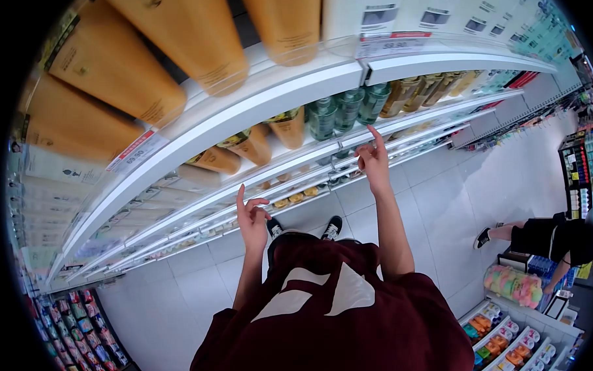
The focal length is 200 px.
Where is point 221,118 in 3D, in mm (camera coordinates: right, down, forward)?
(-83, -74, 203)

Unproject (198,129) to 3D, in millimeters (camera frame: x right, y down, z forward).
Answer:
(-114, -65, 205)

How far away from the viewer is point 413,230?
4.587 ft

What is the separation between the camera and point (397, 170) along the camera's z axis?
143.0 centimetres

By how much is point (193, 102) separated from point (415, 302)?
16.75 inches

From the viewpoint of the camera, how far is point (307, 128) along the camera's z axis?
19.70 inches

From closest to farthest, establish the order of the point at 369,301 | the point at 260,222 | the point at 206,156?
1. the point at 369,301
2. the point at 206,156
3. the point at 260,222

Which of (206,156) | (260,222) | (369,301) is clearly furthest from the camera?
(260,222)

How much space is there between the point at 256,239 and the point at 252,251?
3.1 cm

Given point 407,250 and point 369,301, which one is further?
point 407,250

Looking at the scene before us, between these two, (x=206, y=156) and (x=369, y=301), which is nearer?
(x=369, y=301)

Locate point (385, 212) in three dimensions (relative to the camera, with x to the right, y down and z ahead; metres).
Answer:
(0.199, 0.059, 0.414)

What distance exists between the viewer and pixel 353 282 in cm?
28.6

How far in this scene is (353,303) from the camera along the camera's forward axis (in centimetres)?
23.4

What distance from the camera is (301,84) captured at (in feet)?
0.647

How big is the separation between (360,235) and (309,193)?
0.567m

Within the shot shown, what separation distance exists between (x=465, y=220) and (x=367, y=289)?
171.5 centimetres

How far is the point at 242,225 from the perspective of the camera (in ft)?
1.412

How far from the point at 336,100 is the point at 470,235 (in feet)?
6.060

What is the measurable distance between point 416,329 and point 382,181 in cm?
30.6

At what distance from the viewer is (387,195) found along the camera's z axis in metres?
0.408

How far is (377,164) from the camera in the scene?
40.9 cm
